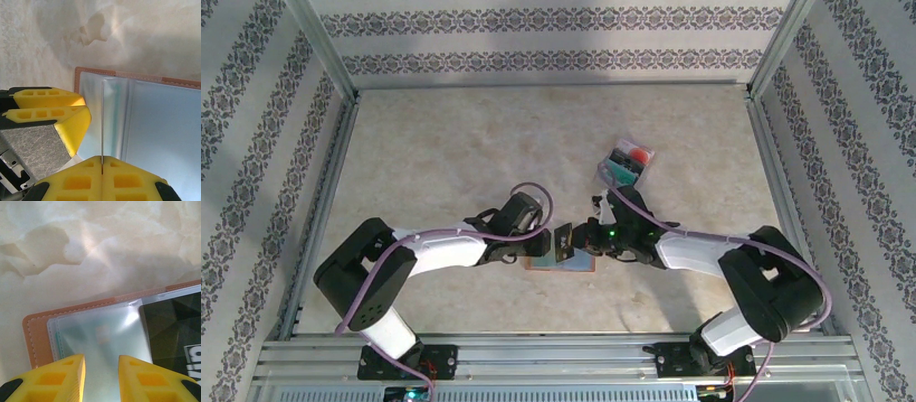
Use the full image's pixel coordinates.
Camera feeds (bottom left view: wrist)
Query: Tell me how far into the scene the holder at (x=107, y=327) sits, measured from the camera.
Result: 101 mm
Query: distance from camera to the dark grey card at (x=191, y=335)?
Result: 94 mm
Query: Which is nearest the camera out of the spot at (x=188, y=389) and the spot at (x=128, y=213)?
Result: The spot at (x=188, y=389)
